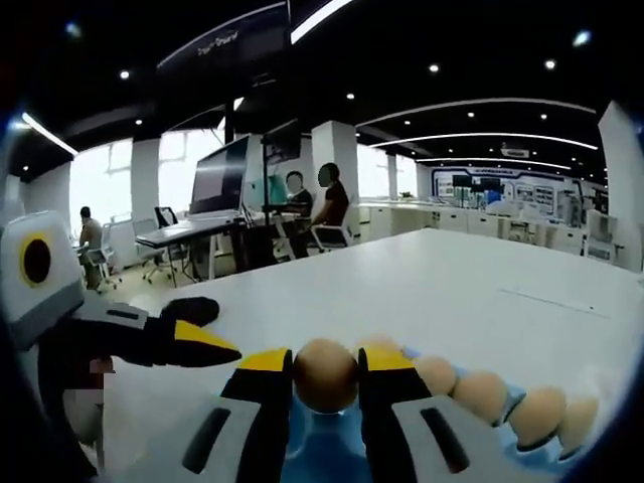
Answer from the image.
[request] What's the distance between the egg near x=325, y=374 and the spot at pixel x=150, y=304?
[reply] 15.1 in.
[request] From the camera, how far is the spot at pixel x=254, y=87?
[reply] 19.1 in.
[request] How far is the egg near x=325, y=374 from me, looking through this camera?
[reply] 3.7 in.
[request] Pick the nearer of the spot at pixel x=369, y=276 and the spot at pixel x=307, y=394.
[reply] The spot at pixel x=307, y=394.
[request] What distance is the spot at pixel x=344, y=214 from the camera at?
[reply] 81.0 in.
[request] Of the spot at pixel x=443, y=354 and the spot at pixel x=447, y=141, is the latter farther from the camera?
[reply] Yes.
